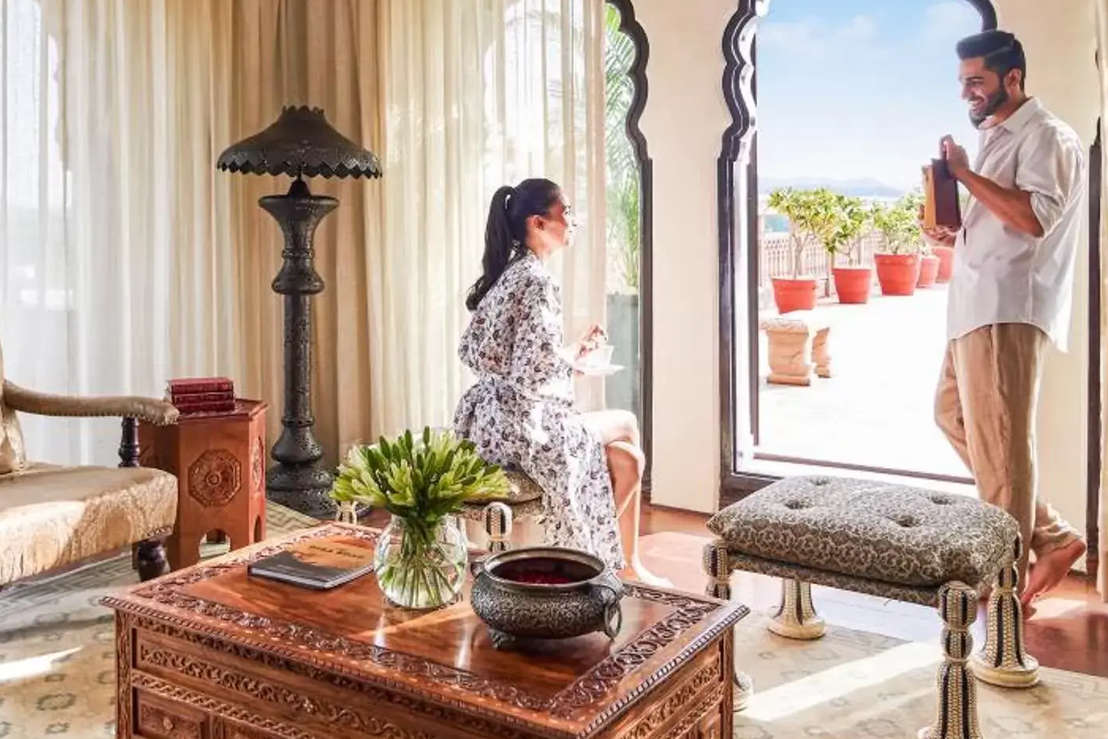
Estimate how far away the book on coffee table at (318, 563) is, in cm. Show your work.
Endpoints: (249, 574), (373, 548)
Physical size ≈ 28.0 cm
Size in pixels = √((373 − 249)² + (574 − 548)²) = 127 px
Focal length ≈ 1210 px
Distance from the camera = focal length × physical size ÷ size in pixels = 1210 × 28.0 ÷ 127 = 266.8 cm
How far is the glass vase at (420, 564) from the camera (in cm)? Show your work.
Endpoints: (401, 517), (401, 607)
Physical size ≈ 17.8 cm
Size in pixels = 607 − 517 = 90 px
Distance from the camera = focal length × physical size ÷ size in pixels = 1210 × 17.8 ÷ 90 = 239.3 cm
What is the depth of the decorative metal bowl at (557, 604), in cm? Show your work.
Endpoints: (471, 598), (622, 598)
Physical size ≈ 26.9 cm
Size in pixels = 622 − 471 = 151 px
Distance from the camera = focal length × physical size ÷ size in pixels = 1210 × 26.9 ÷ 151 = 215.6 cm
